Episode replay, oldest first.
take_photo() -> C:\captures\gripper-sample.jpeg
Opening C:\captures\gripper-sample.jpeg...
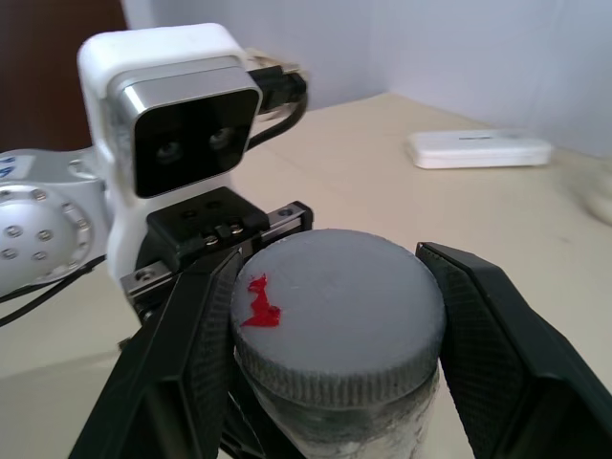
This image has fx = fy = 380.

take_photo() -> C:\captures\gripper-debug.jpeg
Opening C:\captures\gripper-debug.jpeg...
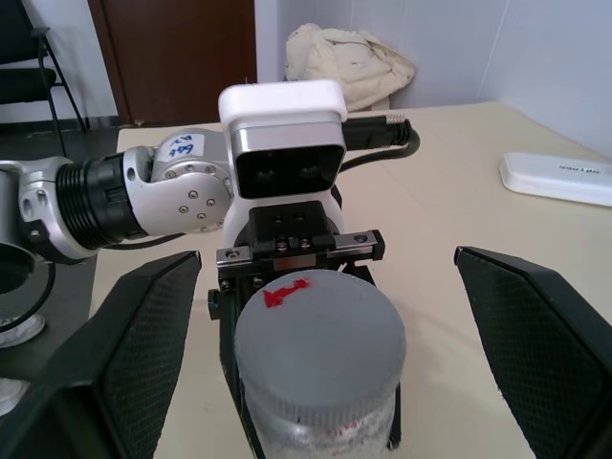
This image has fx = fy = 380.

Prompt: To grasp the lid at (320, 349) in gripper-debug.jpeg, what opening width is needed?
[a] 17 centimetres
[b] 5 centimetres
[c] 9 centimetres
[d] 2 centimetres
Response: [b]

